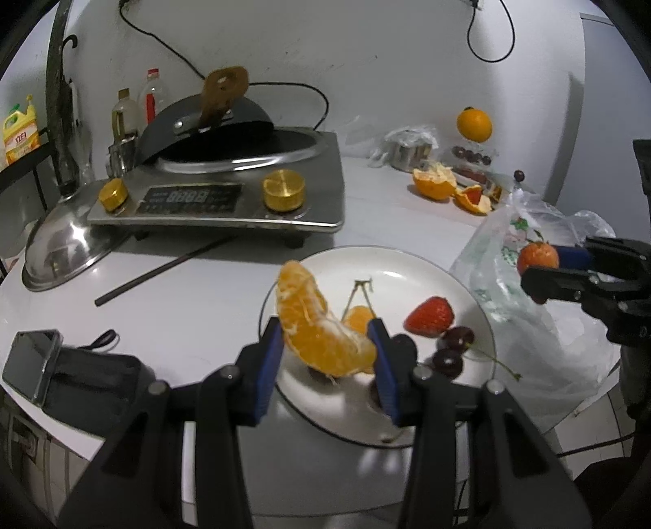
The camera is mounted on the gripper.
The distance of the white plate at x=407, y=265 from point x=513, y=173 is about 822mm.
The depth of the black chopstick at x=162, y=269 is 239mm.
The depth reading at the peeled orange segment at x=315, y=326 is 108mm.
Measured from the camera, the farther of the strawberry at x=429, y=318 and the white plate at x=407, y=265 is the white plate.
